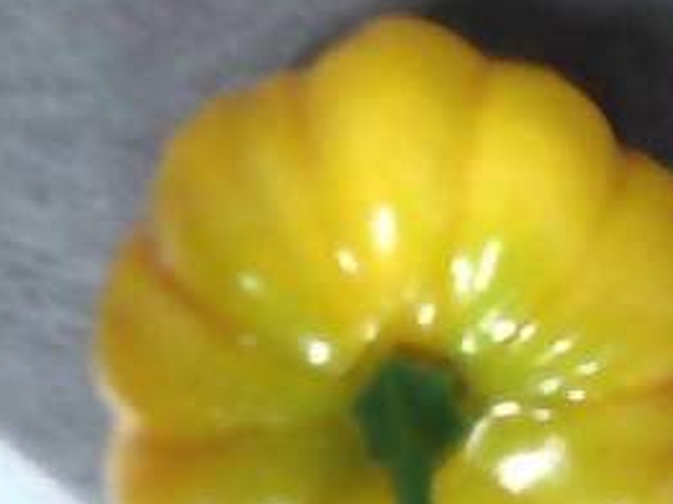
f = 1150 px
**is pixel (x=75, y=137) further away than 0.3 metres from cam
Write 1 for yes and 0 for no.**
0

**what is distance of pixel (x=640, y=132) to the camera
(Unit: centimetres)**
16.8 centimetres

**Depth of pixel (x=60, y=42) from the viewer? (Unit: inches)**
7.0 inches

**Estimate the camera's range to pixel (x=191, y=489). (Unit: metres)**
0.131 metres

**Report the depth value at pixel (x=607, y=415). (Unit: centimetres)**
12.7 centimetres

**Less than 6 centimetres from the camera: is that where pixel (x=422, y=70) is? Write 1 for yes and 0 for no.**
0

